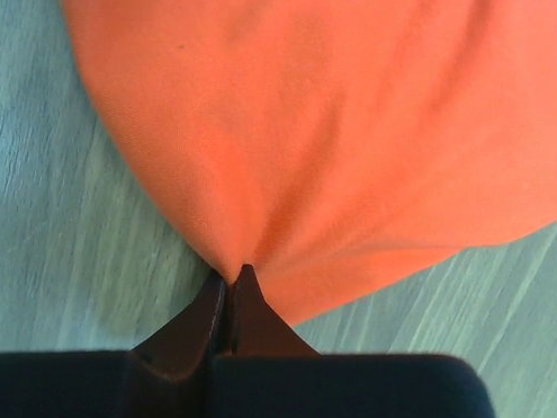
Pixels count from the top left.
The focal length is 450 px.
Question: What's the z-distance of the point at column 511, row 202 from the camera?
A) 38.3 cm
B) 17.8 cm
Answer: B

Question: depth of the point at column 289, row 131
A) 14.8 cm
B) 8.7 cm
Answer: A

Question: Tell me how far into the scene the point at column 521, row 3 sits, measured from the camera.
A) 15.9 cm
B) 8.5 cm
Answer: A

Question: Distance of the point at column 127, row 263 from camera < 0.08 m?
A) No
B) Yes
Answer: A

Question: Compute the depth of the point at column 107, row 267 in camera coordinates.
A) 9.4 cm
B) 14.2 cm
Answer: B

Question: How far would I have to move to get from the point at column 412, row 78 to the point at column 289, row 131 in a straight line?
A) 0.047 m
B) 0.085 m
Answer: A

